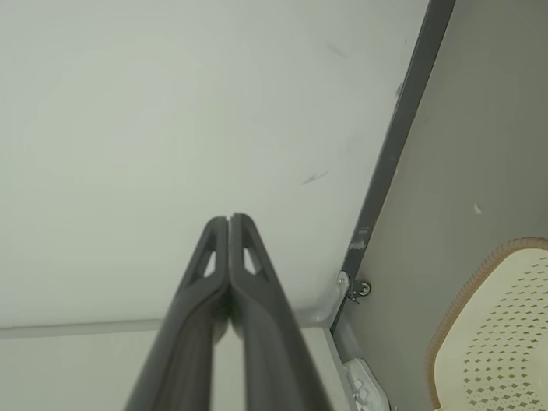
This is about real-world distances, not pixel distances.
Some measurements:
From point (455, 176) to point (16, 234) it is 82.4cm.
From point (76, 322) to point (69, 380) it is 14.6cm.
From point (317, 96) to point (101, 246) it is 53.4cm.
Depth-wise, of point (544, 128) and point (76, 322), the nearer is point (544, 128).
The camera sees point (69, 380) at a depth of 81.1cm.
The nearer to the camera, of point (101, 246) and point (455, 176), is point (455, 176).
